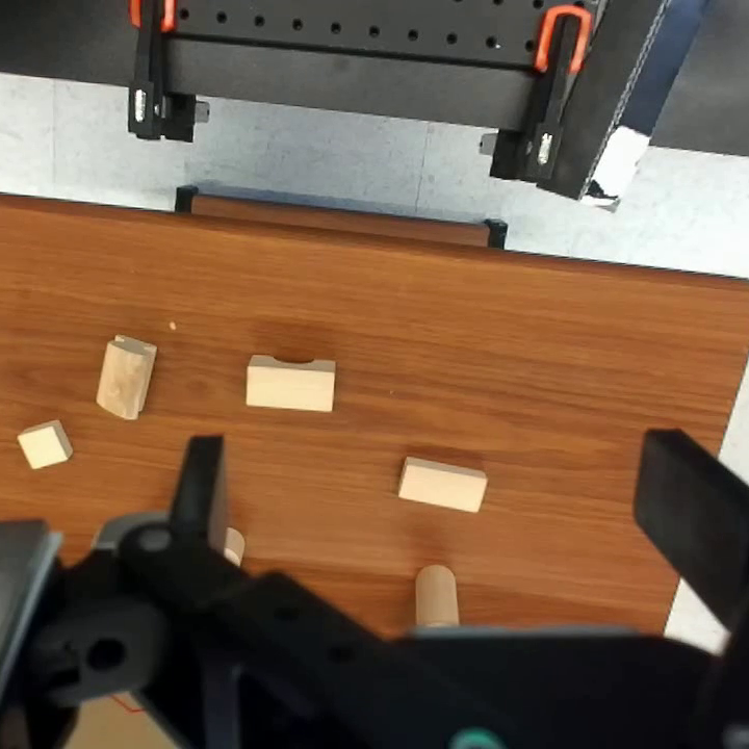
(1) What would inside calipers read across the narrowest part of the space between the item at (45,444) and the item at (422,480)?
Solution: Around 25 centimetres.
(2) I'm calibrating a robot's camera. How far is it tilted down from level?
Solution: Around 71 degrees.
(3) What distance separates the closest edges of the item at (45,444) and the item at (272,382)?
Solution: Around 15 centimetres.
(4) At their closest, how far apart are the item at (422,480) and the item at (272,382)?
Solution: Around 7 centimetres.
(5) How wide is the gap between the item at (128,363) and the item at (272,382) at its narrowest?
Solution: Around 7 centimetres.
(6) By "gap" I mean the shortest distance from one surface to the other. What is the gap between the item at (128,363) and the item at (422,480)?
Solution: Around 20 centimetres.
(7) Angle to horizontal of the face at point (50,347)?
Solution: Around 0 degrees.
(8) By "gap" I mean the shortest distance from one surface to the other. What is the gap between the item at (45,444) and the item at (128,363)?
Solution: Around 5 centimetres.
